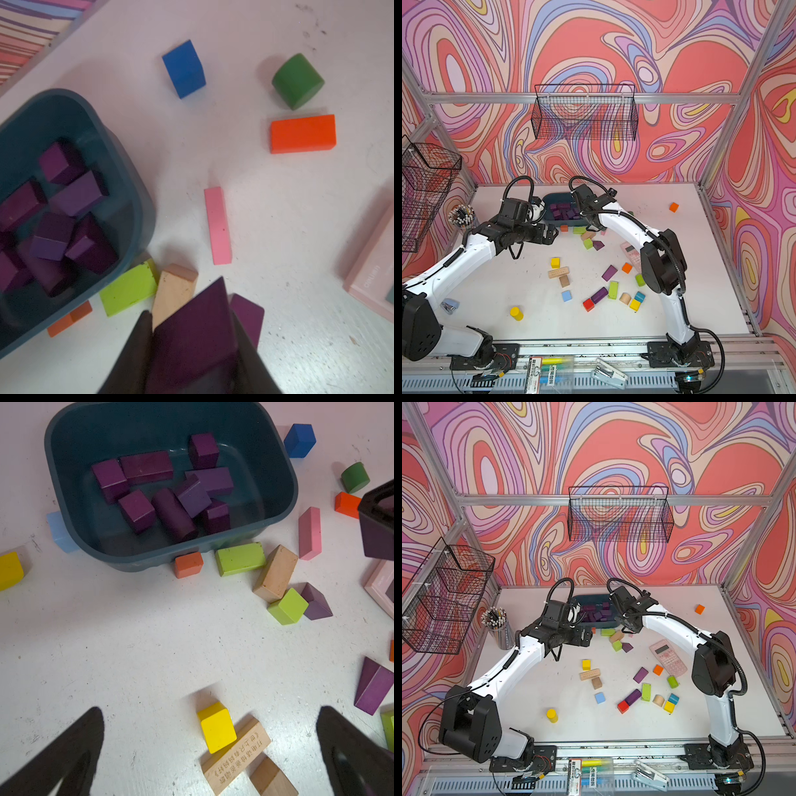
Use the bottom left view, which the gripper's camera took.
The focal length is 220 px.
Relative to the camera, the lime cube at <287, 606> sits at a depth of 25.5 centimeters.
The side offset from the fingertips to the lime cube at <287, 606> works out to 9.0 centimeters right.
